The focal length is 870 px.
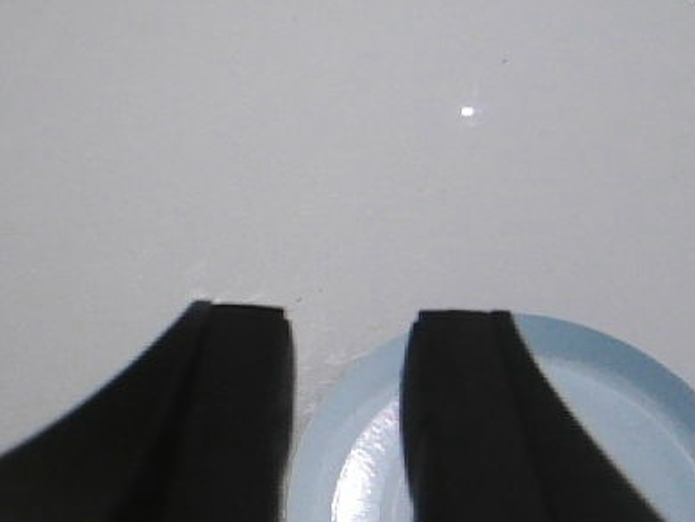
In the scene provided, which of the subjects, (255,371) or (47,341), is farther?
(47,341)

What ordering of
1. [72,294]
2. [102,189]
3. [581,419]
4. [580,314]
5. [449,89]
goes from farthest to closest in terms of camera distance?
[449,89], [102,189], [72,294], [580,314], [581,419]

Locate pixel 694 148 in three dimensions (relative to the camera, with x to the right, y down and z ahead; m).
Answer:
(0.210, -0.068, 0.524)

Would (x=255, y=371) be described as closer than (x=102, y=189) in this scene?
Yes

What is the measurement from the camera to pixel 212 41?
66.0 centimetres

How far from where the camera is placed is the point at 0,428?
42.3 centimetres

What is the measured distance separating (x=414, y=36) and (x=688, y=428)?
0.36 metres

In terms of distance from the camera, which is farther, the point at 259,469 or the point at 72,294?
the point at 72,294

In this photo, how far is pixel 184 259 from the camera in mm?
493

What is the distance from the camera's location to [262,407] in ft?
0.31

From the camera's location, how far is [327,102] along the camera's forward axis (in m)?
0.59

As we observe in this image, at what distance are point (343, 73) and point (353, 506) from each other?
0.33m

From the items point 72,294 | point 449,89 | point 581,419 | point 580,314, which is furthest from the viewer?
point 449,89

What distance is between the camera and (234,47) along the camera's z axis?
651mm

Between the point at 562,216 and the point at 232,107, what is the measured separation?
239mm

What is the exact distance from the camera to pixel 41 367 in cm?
44.7

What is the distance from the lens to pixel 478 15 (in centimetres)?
65.6

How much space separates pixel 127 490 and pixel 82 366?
38.8cm

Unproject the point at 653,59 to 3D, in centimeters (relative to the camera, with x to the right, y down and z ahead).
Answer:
(21.1, -13.9, 59.2)

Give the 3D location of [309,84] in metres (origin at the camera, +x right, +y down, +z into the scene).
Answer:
(-0.027, -0.124, 0.606)

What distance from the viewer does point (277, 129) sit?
57.2cm

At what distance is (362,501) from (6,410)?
0.18 m

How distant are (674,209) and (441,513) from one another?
0.45 m
